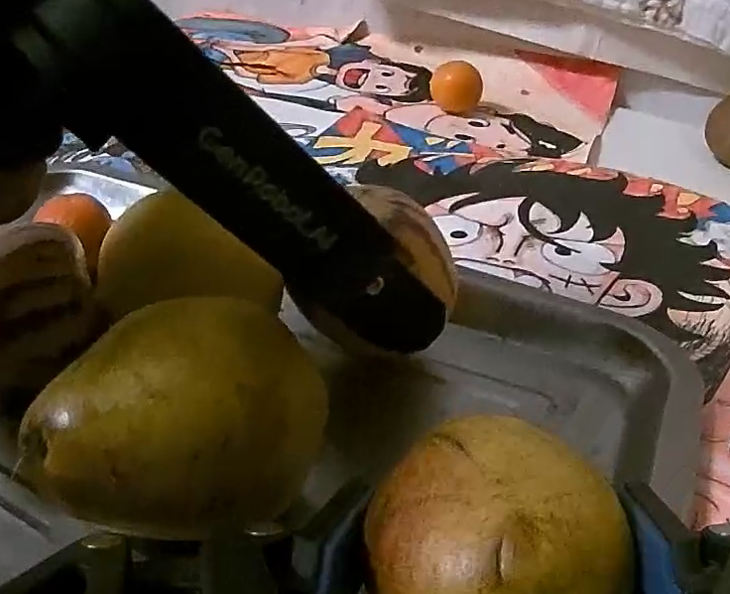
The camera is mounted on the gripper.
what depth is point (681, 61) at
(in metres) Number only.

0.458

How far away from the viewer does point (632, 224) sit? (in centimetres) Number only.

33.0

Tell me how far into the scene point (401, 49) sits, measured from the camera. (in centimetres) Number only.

54.3

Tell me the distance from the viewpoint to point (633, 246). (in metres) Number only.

0.312

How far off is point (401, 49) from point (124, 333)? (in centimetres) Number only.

44.2

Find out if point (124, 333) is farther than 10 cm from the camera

Yes.

